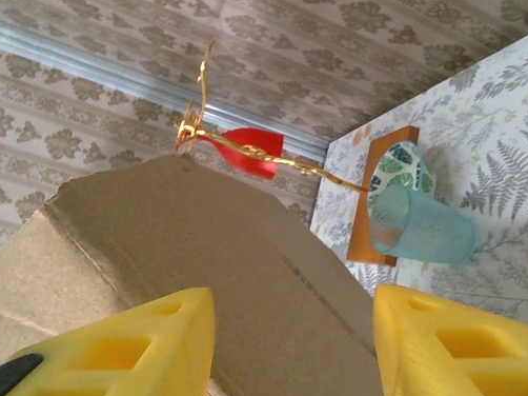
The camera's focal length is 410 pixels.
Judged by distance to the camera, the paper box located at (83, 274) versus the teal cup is closer.
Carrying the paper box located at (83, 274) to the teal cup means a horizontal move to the right in the frame.
